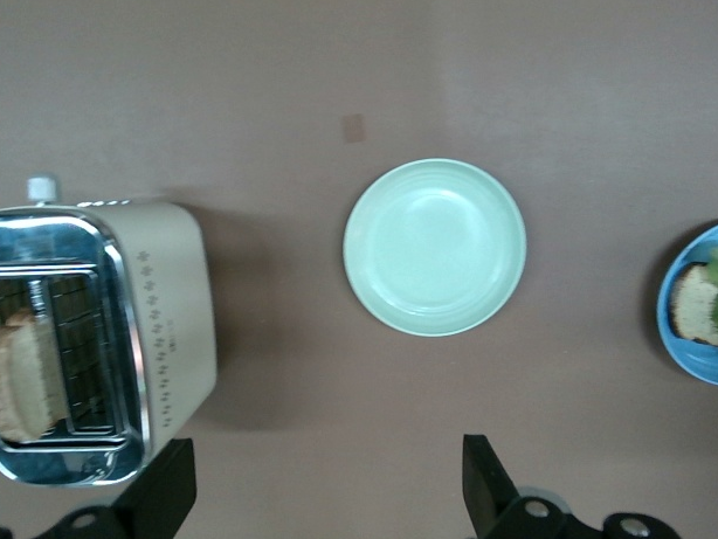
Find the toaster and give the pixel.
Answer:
(95,339)

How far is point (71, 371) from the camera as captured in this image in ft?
1.268

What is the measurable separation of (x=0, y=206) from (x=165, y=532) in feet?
1.915

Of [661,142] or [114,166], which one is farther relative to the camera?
[114,166]

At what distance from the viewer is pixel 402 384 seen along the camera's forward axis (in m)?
0.560

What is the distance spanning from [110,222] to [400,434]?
0.410 m

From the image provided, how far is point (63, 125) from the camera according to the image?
0.525 metres

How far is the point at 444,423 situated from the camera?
56.6cm

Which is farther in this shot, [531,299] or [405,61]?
[531,299]

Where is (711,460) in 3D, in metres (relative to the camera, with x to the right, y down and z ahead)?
(0.439, 0.238, 0.556)

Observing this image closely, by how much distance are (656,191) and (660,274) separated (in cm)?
9.6

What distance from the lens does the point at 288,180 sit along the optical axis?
52.2 centimetres

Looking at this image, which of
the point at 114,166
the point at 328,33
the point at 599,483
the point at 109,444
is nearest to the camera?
the point at 109,444

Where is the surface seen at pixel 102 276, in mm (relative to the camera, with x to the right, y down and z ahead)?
(-206, 6, 361)

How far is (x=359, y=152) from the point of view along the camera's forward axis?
51.3 centimetres

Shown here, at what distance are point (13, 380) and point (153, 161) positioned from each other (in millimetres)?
279

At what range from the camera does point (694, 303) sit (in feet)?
1.665

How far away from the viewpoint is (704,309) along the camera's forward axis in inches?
19.96
